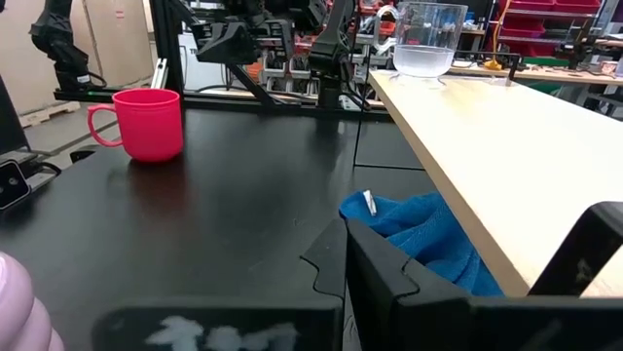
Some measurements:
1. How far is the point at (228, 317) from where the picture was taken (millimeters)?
approximately 34 millimeters
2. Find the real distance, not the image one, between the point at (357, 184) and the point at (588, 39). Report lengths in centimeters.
approximately 352 centimeters
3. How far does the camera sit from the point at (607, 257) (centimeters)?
approximately 8 centimeters
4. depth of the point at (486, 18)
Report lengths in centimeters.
approximately 328 centimeters
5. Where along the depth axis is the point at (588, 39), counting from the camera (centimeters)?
approximately 276 centimeters
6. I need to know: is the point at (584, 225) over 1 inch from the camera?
yes
